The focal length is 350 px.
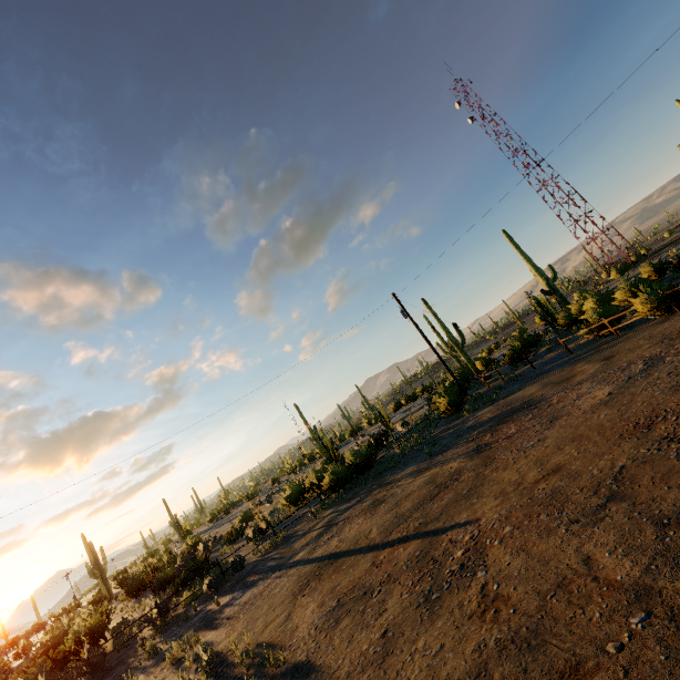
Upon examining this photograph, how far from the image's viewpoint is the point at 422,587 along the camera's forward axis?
600 centimetres

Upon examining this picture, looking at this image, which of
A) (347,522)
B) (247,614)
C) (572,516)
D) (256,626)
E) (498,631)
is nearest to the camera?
(498,631)

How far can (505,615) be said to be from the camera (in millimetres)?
4314

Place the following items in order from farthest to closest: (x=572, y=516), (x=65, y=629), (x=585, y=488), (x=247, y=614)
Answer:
(x=65, y=629), (x=247, y=614), (x=585, y=488), (x=572, y=516)

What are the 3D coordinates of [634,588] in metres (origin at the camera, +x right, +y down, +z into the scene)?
(2.95, 2.50, 3.61)

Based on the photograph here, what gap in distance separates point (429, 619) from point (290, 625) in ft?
13.6

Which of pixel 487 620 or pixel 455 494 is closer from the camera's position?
pixel 487 620

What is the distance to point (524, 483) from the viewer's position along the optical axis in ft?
24.0

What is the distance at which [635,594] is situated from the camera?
11.7 feet

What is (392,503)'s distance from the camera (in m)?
11.9

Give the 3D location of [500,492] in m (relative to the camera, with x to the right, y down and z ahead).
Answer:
(3.40, 3.27, 7.62)

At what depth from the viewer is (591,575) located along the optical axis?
161 inches

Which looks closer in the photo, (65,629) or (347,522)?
(347,522)

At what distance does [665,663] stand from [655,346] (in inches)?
437

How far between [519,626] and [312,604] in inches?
217

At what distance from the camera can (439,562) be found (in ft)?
21.4

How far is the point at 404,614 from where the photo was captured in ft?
18.3

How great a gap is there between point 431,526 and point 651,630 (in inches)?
210

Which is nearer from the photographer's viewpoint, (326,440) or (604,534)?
(604,534)

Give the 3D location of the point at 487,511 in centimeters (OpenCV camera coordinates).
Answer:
(293, 342, 711)

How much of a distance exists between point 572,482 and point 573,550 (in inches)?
73.9

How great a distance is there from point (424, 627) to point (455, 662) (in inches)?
41.0

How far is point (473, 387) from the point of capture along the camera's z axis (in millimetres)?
27639
